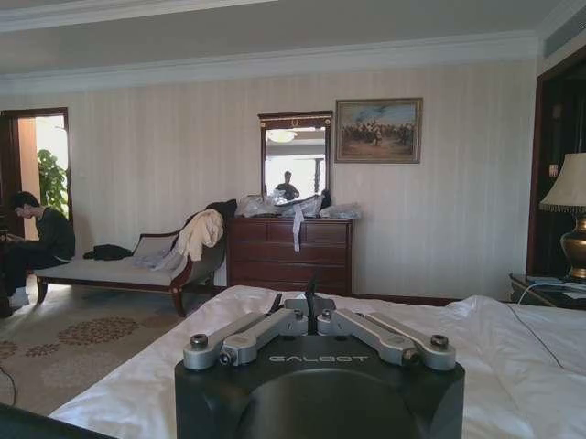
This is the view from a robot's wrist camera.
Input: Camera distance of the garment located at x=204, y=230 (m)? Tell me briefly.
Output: From where the picture was taken, the garment located at x=204, y=230 is about 3.10 m away.
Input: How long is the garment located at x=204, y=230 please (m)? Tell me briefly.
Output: The actual length of the garment located at x=204, y=230 is close to 0.48 m.
